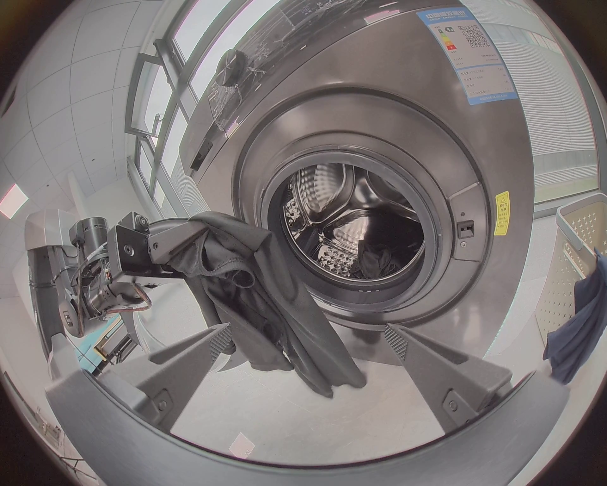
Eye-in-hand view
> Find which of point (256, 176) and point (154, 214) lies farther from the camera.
point (154, 214)
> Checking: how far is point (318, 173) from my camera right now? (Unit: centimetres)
52.0 cm
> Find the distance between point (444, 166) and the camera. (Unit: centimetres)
13.4 cm
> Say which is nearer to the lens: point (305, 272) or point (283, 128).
point (283, 128)
